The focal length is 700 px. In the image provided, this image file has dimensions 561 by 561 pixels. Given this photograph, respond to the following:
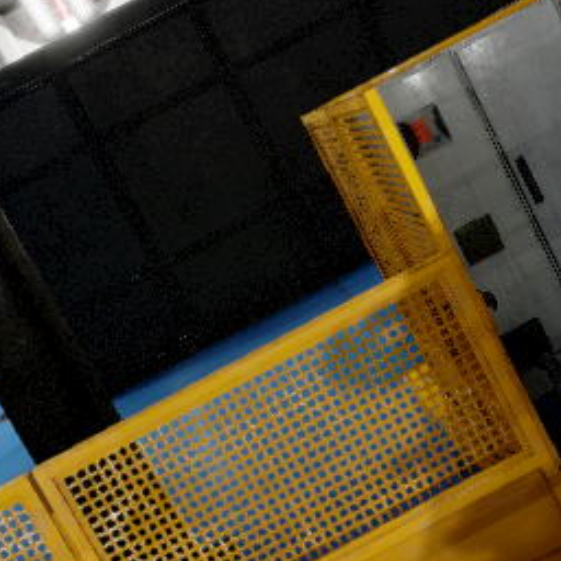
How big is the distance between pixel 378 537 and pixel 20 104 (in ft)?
25.1

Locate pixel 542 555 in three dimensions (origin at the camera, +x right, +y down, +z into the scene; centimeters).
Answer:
(115, 120, 332)

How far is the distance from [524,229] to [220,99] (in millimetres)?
5696

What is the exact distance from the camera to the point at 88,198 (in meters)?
9.19

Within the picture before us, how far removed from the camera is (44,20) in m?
17.2

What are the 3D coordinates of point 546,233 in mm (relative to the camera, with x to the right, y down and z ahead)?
(1624, -317, 4384)

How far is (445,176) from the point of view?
14.0 ft

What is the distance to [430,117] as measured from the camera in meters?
4.16

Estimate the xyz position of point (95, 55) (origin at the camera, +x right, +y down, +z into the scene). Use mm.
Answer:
(-2447, -2985, 8851)

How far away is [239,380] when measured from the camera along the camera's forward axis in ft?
9.92

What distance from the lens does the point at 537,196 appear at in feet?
14.1

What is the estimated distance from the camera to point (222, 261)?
9.54 meters

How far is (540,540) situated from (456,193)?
6.37 feet

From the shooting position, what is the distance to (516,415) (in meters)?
3.15

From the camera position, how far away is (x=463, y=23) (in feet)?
30.4

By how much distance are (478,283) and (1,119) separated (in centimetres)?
698
